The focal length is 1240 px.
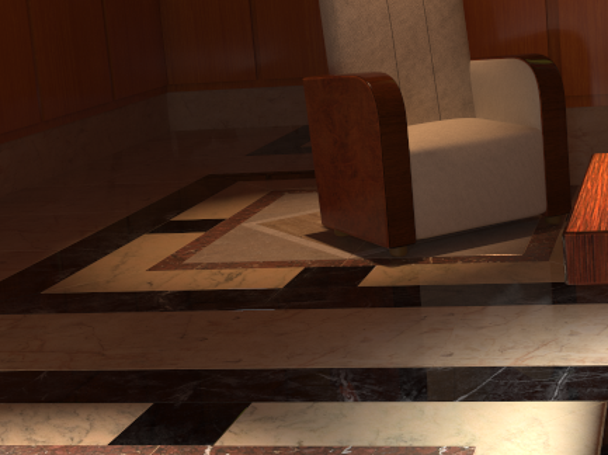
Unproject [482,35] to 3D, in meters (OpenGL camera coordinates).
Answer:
(0.71, 0.77, -4.92)

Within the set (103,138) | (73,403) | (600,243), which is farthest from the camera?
(103,138)

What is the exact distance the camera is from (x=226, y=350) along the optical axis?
130 inches

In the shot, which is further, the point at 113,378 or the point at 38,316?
the point at 38,316

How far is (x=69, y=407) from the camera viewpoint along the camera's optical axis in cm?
299

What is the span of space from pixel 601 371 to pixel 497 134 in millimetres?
1472

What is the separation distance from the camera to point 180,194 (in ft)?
18.4

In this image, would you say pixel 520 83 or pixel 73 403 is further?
pixel 520 83

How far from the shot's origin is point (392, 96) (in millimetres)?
3958

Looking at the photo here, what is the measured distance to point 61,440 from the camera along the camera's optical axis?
279 cm

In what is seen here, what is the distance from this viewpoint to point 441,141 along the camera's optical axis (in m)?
4.07

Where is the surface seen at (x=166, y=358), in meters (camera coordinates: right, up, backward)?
(-0.35, -0.33, -3.27)

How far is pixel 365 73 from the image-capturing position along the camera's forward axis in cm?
404

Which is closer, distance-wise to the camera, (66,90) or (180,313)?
(180,313)

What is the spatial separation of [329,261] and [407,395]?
1.33m

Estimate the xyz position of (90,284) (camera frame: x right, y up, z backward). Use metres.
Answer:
(-0.68, -0.18, -4.14)

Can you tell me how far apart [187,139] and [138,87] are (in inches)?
16.1

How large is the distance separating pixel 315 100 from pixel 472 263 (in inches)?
33.9

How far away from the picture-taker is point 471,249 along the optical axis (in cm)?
409

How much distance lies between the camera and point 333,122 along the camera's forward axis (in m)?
4.24

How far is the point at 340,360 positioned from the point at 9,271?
1725 millimetres

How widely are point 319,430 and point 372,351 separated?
51cm

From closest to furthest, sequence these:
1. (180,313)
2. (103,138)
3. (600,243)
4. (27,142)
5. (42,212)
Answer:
(600,243) → (180,313) → (42,212) → (27,142) → (103,138)
